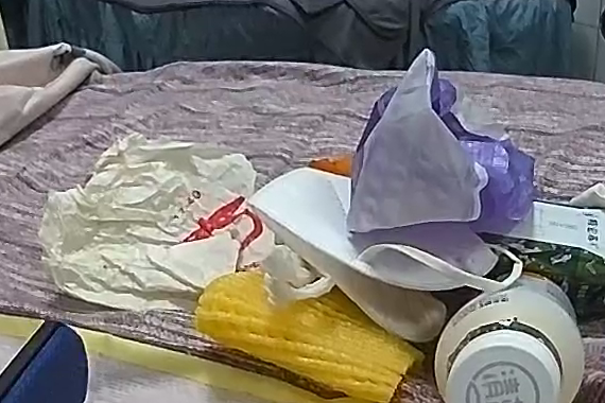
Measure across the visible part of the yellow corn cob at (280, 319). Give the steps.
Physical size ≈ 9.0 cm
Edge pixels: (208, 285), (405, 380)
Size in the image = √((405 − 208)² + (380 − 285)²) = 219 px
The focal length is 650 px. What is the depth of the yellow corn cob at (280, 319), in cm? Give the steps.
Distance = focal length × physical size / size in the image = 650 × 9.0 / 219 = 26.7 cm
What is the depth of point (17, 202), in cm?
46.2
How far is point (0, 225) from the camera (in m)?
0.434
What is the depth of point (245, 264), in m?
0.333
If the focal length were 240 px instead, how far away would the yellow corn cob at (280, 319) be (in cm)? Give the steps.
Distance = focal length × physical size / size in the image = 240 × 9.0 / 219 = 9.9 cm
